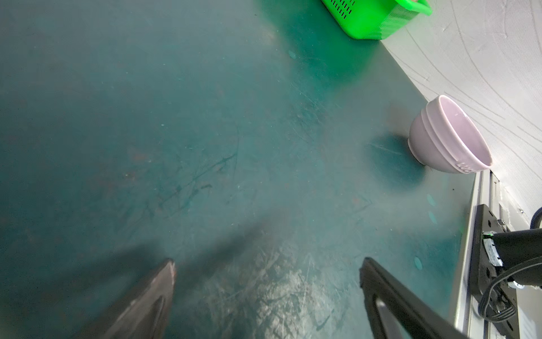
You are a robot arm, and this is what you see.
Measured from the camera, the spot at pixel (279, 317) is 123 mm away.
From the viewpoint of this photo, the spot at pixel (391, 251) is 196 mm away.
From the lens, the spot at pixel (288, 252) is about 143 mm away.
Of the spot at pixel (350, 210) and the spot at pixel (384, 144), the one farther from the camera is the spot at pixel (384, 144).
The distance from the camera to the spot at pixel (389, 174) is 254 mm.
By my estimate, the spot at pixel (203, 130) is 152 mm from the camera.
A straight line from the spot at pixel (389, 174) to the spot at pixel (391, 251) would be 99 mm long.
